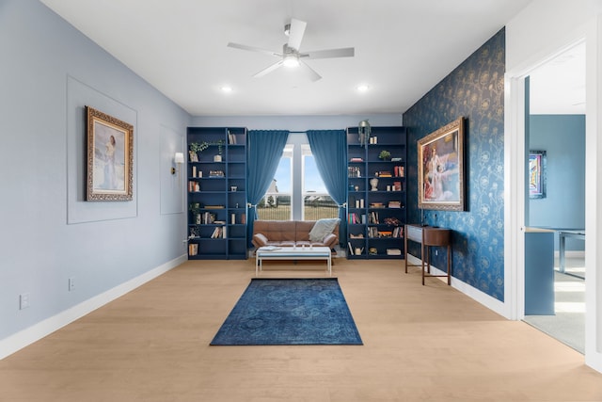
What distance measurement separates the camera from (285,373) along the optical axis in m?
2.21

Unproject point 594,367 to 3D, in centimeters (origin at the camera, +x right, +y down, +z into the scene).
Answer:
(209, 119, 223)

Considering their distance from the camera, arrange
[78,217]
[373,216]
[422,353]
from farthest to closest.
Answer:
1. [373,216]
2. [78,217]
3. [422,353]

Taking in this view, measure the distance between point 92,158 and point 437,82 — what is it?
479 cm

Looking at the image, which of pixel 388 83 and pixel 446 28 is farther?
pixel 388 83

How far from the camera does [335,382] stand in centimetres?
209

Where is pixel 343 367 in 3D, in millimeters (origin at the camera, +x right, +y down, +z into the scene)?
(311, 1209, 2271)

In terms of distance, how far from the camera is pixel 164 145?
17.5ft

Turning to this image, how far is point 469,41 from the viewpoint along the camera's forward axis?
356cm

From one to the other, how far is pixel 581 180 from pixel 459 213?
438 centimetres

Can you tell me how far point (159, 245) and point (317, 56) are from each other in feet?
12.5

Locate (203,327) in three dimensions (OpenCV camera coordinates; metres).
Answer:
(-0.93, 1.21, 3.00)

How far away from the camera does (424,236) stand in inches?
173

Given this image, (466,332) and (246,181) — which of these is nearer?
(466,332)

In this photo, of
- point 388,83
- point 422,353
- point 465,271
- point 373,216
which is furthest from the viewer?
point 373,216

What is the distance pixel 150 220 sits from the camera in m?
4.82

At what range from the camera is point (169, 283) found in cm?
456

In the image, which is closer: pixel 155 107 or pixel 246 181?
pixel 155 107

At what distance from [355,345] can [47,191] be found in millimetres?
3061

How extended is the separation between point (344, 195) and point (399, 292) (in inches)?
110

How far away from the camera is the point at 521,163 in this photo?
3.13 meters

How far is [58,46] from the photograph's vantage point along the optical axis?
300cm

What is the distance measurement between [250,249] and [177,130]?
279cm
